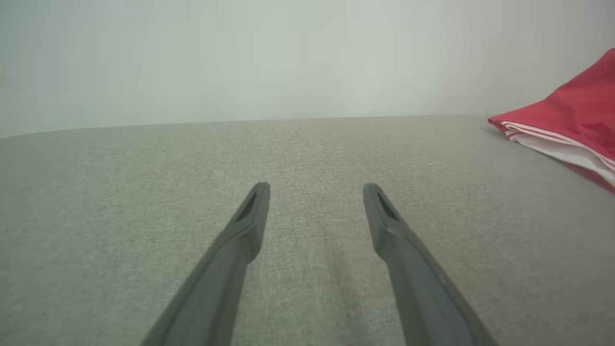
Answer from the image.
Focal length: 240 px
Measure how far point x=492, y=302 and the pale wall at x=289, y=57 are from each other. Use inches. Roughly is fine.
18
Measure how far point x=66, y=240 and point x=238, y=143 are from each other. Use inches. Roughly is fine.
6
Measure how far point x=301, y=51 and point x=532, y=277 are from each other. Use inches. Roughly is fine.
18
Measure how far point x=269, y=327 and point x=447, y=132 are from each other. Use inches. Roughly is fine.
13
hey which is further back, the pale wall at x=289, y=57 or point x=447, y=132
pale wall at x=289, y=57
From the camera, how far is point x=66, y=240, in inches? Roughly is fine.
5
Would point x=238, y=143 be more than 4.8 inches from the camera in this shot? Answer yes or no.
Yes
